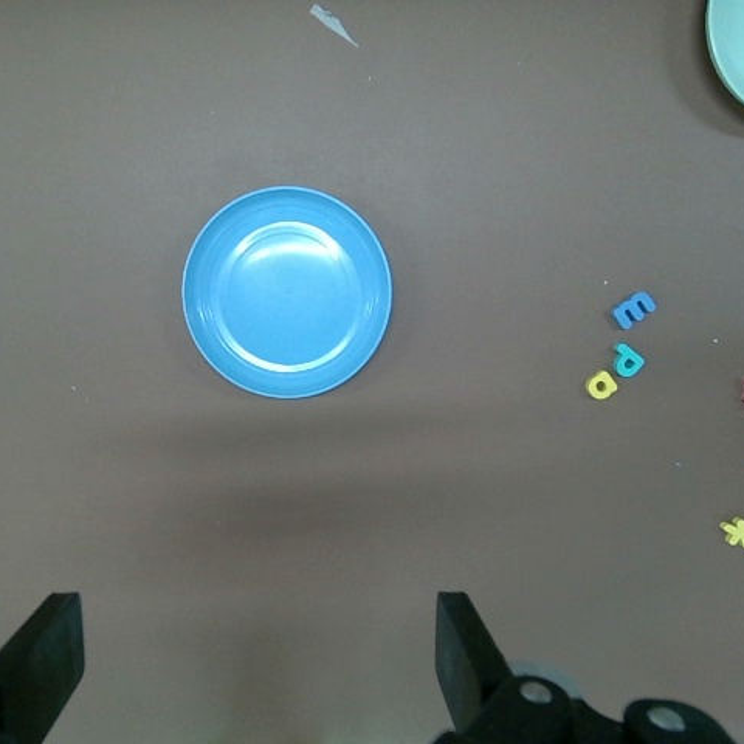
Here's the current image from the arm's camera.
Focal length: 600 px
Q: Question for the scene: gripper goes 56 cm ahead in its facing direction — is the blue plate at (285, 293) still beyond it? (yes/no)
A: No
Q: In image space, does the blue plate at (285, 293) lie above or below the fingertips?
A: Above
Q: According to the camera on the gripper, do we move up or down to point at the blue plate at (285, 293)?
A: Up
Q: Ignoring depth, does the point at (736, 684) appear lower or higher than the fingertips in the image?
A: Lower
